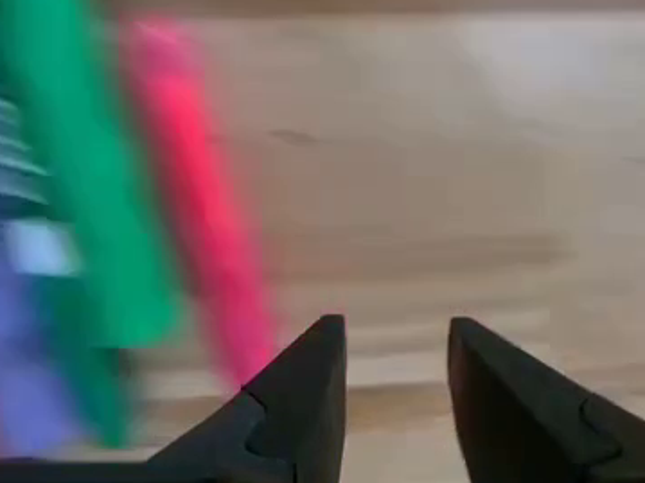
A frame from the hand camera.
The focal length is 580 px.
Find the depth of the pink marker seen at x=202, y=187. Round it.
around 12 centimetres
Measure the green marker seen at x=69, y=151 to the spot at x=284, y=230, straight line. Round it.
around 5 centimetres
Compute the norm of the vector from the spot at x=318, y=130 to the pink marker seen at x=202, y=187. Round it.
around 3 centimetres
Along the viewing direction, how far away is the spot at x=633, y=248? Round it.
around 14 centimetres
